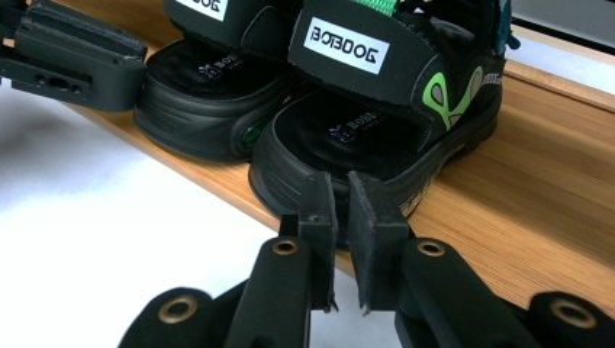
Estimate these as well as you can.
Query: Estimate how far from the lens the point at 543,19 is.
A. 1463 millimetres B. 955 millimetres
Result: A
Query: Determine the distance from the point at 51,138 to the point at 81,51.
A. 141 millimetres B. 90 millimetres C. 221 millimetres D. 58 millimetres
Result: B
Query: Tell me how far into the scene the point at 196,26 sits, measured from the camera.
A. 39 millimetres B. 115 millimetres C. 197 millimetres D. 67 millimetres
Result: B
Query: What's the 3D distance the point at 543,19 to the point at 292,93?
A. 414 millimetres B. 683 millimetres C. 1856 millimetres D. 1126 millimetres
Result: C
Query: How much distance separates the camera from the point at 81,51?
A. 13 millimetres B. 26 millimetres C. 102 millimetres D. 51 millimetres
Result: C
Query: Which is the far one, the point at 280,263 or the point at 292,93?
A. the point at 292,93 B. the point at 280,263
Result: A
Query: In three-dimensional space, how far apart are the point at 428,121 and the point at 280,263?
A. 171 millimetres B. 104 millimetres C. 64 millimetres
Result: C
